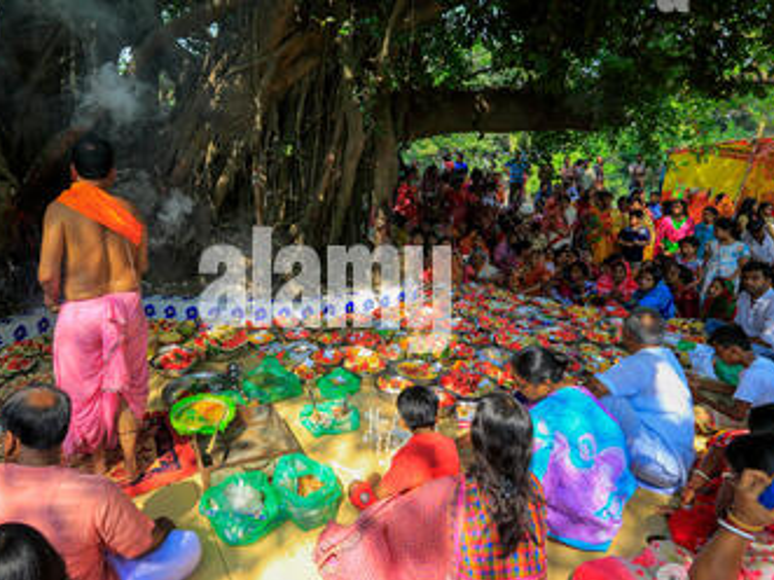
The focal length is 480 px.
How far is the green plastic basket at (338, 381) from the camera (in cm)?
368.2
